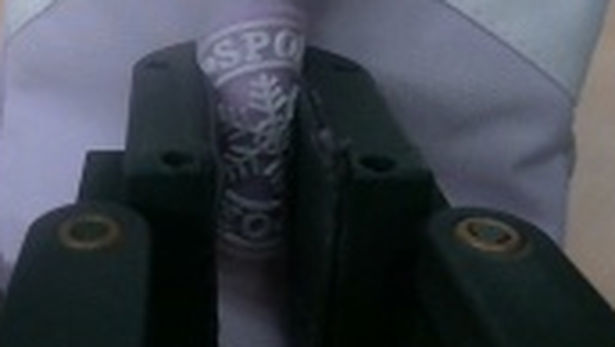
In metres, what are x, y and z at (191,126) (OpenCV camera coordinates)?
(-0.013, -0.005, 0.083)

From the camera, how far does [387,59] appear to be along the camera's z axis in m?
0.11

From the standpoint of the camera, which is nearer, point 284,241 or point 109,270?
point 109,270

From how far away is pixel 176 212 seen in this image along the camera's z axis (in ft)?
0.25

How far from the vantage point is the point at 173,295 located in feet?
0.26

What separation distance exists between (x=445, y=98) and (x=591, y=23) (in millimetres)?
28

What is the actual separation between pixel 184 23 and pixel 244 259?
3.3 cm

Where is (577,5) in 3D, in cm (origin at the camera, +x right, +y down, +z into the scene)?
(3.9, -2.5, 11.9)

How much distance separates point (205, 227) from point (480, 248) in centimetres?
2.5

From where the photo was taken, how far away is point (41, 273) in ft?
0.21

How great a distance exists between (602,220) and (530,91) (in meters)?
0.11

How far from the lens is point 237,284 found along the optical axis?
97mm

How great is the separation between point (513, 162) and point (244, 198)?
41 mm

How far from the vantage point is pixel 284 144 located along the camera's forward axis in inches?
3.75

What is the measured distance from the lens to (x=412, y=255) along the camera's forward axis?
8.1 centimetres

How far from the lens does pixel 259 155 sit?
95 millimetres

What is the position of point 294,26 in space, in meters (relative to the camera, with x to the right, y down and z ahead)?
(-0.002, -0.018, 0.098)

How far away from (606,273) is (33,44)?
6.12 inches

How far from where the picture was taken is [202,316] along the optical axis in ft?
0.26

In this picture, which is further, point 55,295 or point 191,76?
point 191,76
